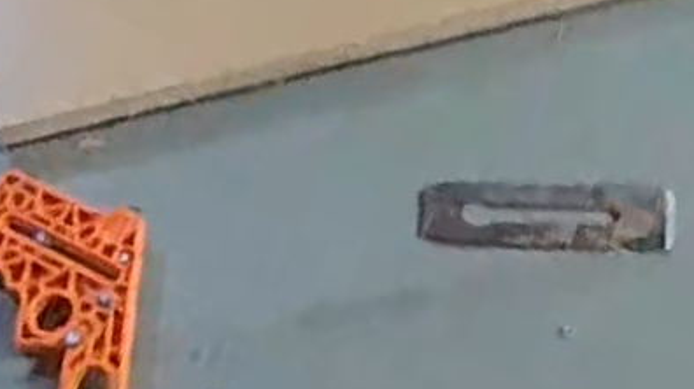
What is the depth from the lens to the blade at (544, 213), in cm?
72.8
